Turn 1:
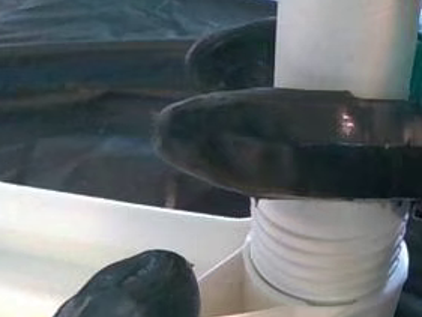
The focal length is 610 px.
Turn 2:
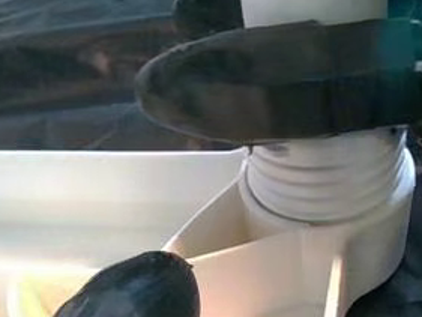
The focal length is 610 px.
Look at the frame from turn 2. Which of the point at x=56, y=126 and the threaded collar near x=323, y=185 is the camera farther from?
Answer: point at x=56, y=126
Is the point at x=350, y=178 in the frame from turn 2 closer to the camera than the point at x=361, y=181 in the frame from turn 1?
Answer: no
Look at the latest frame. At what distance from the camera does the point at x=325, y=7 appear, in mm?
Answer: 145
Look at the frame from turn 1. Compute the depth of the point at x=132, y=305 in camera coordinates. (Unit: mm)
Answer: 79
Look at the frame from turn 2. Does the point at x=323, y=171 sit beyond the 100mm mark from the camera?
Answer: yes
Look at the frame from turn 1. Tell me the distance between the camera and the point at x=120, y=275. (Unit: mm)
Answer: 90
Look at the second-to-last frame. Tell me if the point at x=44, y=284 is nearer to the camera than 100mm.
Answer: no
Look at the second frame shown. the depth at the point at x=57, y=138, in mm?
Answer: 327
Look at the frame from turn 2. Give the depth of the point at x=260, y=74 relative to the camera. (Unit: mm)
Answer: 136
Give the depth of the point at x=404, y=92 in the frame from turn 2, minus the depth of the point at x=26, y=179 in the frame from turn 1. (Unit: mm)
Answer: -188
